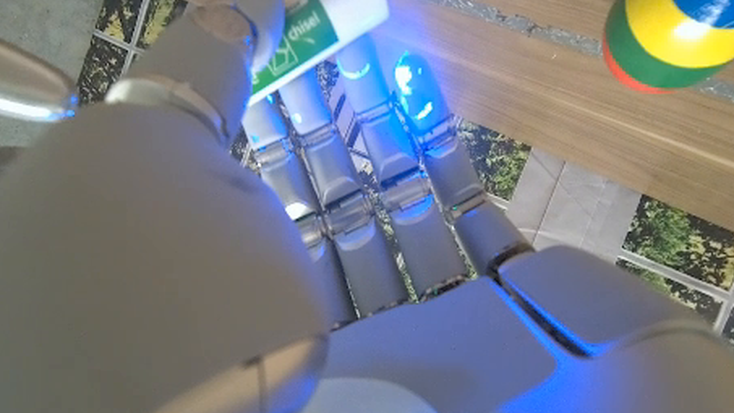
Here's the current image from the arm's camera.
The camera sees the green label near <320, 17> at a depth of 12 centimetres.
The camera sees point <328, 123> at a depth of 15 centimetres.
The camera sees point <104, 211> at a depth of 5 centimetres.
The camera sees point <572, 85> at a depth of 32 centimetres.
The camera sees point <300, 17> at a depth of 13 centimetres.
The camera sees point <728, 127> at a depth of 26 centimetres.
